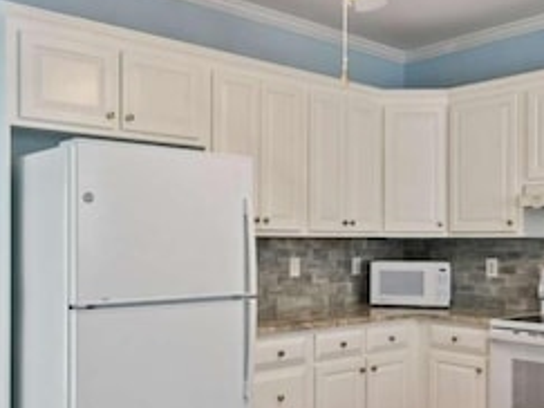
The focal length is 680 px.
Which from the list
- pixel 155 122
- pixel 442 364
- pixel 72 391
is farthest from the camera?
pixel 442 364

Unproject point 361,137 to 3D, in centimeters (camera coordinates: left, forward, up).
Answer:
(-55, 412, 39)

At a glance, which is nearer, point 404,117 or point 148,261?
point 148,261

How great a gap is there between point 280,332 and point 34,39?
1.73 meters

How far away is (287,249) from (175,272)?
139 centimetres

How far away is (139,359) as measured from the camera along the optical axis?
8.72 feet

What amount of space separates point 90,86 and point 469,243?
2.61 metres

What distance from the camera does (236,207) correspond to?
9.82 feet

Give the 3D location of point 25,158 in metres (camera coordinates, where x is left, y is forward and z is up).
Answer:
(1.03, 2.90, 0.18)

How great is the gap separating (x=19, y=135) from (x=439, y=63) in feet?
9.50

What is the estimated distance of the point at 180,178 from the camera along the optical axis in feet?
9.23

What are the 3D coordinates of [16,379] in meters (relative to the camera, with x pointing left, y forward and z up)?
(1.09, 2.90, -0.76)

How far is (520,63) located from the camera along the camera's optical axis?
4.25m

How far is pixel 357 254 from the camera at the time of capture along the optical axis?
446 cm

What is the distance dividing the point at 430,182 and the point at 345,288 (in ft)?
2.85

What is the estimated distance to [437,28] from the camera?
4389 millimetres

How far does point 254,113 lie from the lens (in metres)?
3.61

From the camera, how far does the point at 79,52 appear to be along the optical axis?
3.00m

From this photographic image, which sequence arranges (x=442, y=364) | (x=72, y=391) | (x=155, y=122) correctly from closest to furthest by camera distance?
1. (x=72, y=391)
2. (x=155, y=122)
3. (x=442, y=364)

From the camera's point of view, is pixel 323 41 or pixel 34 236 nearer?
pixel 34 236

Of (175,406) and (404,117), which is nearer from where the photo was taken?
(175,406)

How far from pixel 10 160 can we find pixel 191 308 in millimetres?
982

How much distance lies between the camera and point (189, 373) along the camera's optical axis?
280 cm
